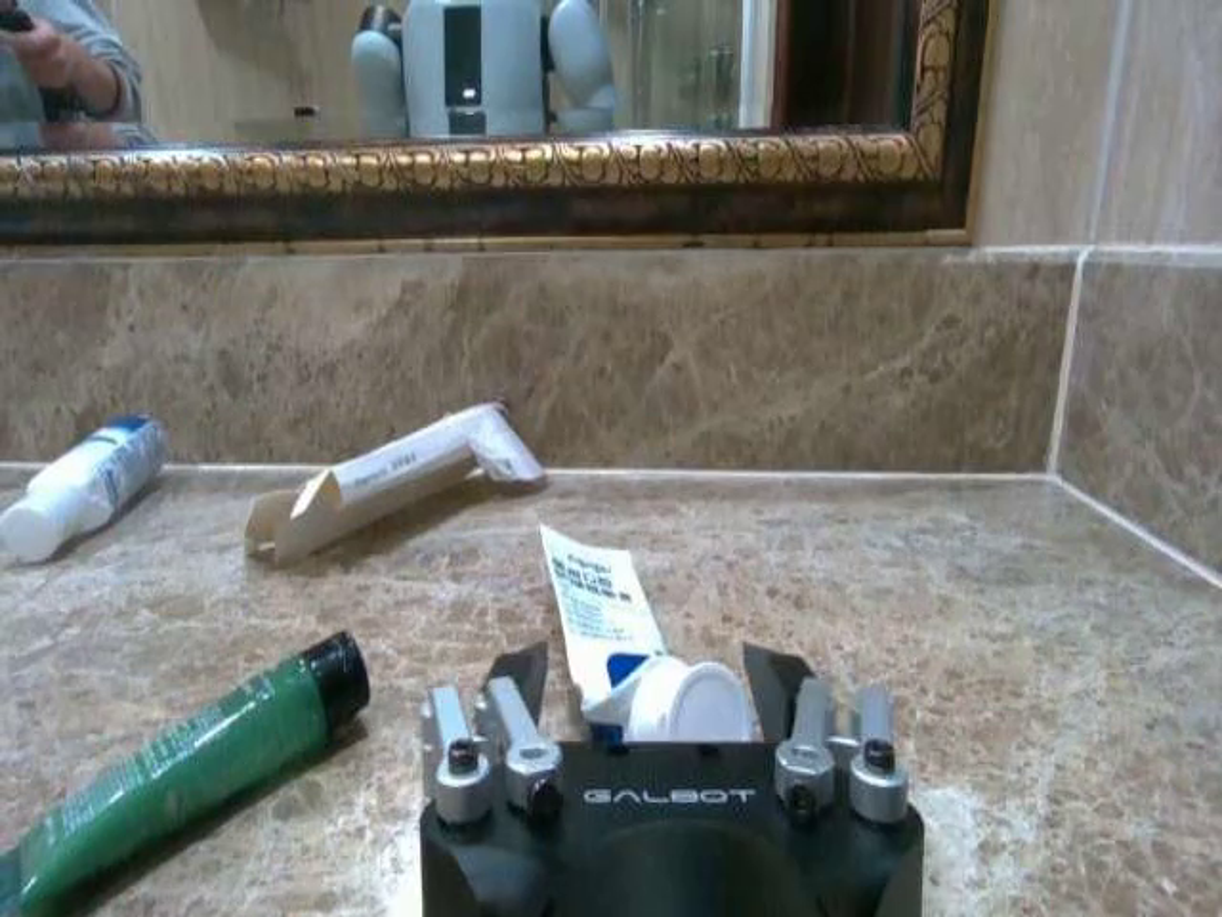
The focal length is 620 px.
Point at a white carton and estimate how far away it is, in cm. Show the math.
Location: (394, 478)
Endpoints: (248, 527), (523, 440)
Size in the image = sqrt((523 - 248)**2 + (527 - 440)**2) = 288 px
Real size ~ 17.6 cm
Depth = focal length * real size / size in the image = 620 * 17.6 / 288 = 37.9 cm
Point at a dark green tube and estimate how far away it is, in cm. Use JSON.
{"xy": [191, 755], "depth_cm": 19.1}
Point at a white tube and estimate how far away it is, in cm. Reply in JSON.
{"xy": [79, 486], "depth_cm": 37.0}
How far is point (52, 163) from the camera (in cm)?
44.4
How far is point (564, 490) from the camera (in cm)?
43.7
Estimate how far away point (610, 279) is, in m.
0.442
